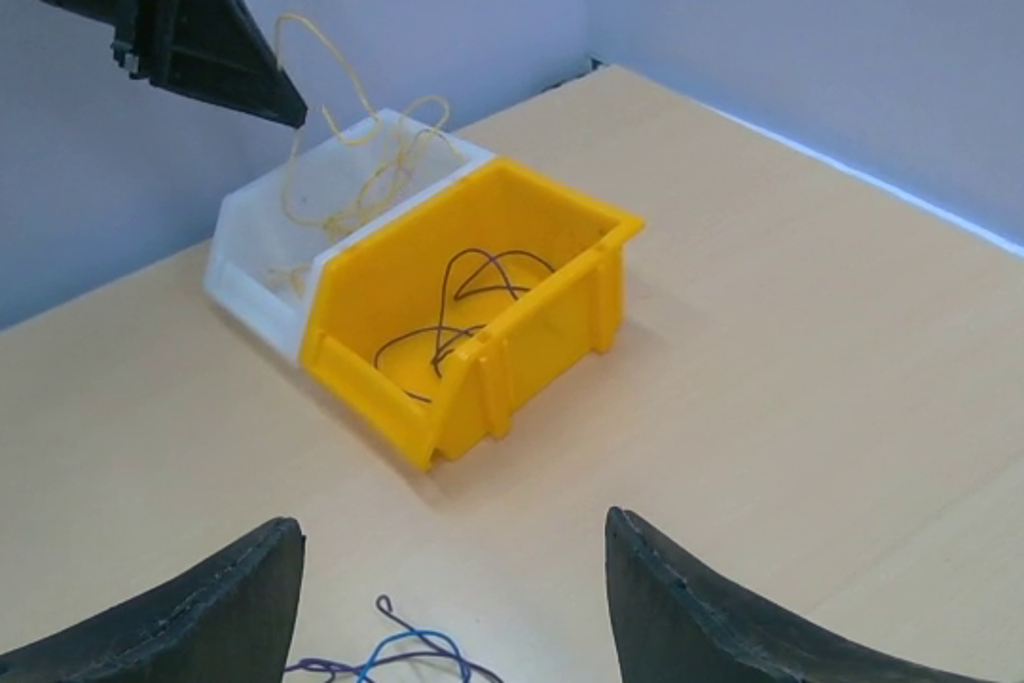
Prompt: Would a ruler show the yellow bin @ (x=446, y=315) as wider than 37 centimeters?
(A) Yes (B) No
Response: (B)

